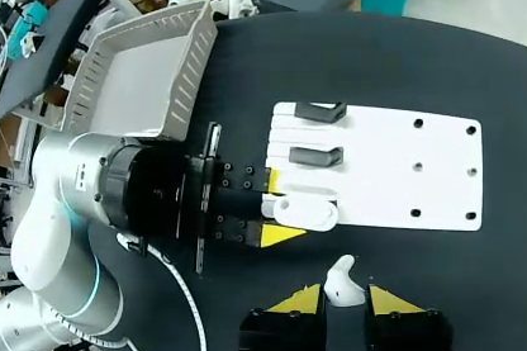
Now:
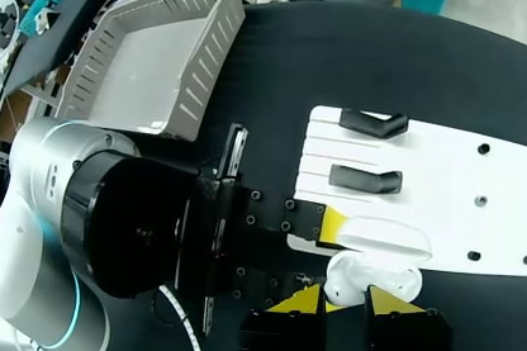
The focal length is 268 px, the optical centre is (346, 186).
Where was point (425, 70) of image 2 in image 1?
[366, 63]
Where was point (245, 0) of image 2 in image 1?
[218, 13]
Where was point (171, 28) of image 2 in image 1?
[155, 46]
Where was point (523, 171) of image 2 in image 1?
[458, 139]
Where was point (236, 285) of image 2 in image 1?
[217, 229]
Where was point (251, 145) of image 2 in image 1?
[225, 136]
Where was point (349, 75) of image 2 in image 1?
[303, 75]
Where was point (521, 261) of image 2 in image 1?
[463, 217]
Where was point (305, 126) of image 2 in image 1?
[270, 119]
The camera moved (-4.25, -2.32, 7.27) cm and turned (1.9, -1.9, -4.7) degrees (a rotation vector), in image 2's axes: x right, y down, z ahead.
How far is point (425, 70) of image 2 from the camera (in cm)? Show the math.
Same point in image 1: (366, 63)
Lens distortion: too large to triangulate
Depth by eye ≈ 30.6 cm
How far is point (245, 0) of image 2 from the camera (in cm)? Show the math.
Same point in image 1: (218, 13)
Lens distortion: too large to triangulate
Depth by eye ≈ 54.4 cm
